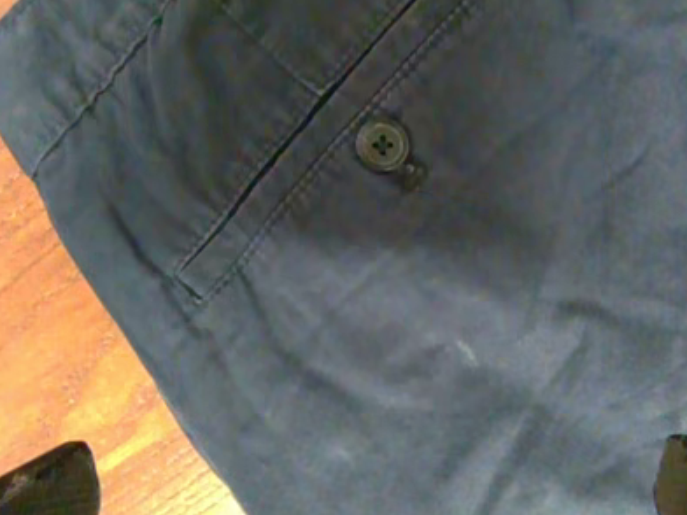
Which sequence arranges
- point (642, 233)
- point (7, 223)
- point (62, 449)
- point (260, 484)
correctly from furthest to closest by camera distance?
1. point (7, 223)
2. point (260, 484)
3. point (642, 233)
4. point (62, 449)

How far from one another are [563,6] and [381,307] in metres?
0.099

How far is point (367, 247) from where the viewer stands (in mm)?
167

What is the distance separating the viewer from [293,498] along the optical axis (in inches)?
6.77

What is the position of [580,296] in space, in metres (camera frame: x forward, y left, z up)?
(0.157, -0.067, -0.011)

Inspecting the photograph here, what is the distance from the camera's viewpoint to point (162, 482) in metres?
0.191

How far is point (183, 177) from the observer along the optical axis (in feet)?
0.572

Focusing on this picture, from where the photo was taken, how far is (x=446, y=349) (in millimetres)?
164

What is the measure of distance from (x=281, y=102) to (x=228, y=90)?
0.053 feet

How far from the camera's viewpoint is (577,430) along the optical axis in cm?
15.8

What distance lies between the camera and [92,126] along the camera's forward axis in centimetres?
17.8

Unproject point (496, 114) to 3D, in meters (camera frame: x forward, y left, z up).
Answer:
(0.161, -0.044, 0.041)

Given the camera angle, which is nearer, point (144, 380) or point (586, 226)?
point (586, 226)

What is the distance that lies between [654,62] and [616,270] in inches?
2.29

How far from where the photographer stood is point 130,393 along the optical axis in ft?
0.630

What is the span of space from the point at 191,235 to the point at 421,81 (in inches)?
3.23

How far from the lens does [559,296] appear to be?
15.8 cm

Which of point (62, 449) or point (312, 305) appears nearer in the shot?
point (62, 449)

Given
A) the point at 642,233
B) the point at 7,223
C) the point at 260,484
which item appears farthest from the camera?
the point at 7,223

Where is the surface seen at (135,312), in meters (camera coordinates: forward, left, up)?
(0.181, 0.065, -0.017)

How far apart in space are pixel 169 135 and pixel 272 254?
4.7cm

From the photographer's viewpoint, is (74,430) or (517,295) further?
(74,430)

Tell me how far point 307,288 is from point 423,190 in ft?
0.146
